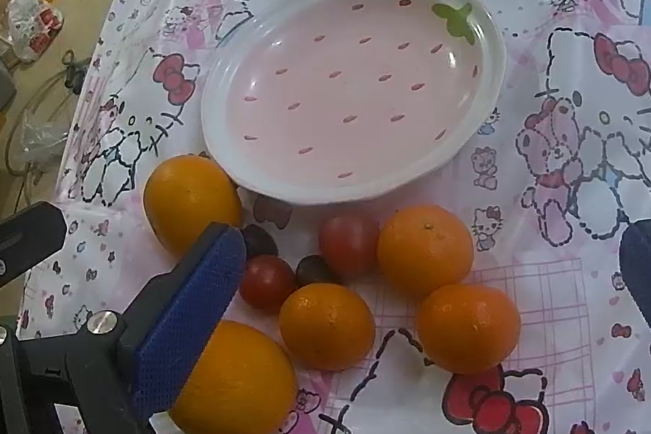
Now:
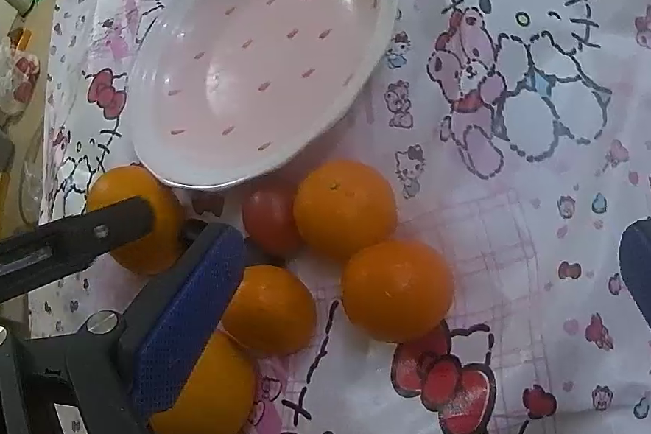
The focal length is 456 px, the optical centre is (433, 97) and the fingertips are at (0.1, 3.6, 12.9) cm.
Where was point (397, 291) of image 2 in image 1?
[483, 325]
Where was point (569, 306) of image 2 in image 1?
[616, 360]
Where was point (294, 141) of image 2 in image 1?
[385, 179]
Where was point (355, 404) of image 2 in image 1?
[402, 425]
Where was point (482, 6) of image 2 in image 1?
[574, 99]
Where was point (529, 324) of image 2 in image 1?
[581, 371]
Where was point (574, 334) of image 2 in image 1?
[619, 383]
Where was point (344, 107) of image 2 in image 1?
[442, 160]
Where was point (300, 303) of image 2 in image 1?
[365, 326]
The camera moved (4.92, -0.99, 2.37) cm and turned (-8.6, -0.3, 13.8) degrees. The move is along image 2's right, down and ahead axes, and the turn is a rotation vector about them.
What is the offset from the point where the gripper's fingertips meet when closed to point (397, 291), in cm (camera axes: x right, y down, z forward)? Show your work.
Same point in image 1: (483, 325)
Lens distortion: too large to triangulate
Depth by eye ≈ 14.9 cm
Right of the camera ≈ -1.3 cm
Down from the camera ≈ 6.8 cm
Offset = (right, down, depth) - fingertips = (-1.3, 6.8, 14.9) - (0.1, 3.6, 12.9) = (-1.4, 3.2, 2.0) cm
Between the fingers? no
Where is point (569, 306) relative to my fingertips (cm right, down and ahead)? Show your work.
Same point in image 1: (616, 360)
Lens distortion: too large to triangulate
Depth by eye ≈ 14.1 cm
Right of the camera ≈ 4.7 cm
Down from the camera ≈ 7.2 cm
Offset = (right, down, depth) - fingertips = (4.7, 7.2, 14.1) - (0.1, 3.6, 12.9) = (4.6, 3.6, 1.2) cm
Between the fingers? no
